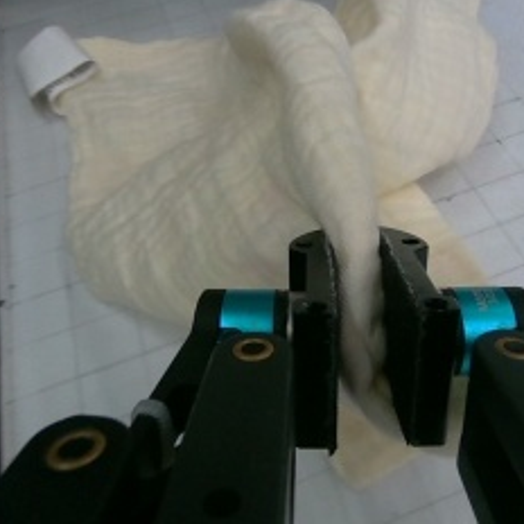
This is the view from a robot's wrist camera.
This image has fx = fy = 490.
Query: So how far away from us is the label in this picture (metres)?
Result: approximately 0.236 metres
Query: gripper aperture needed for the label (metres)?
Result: approximately 0.034 metres
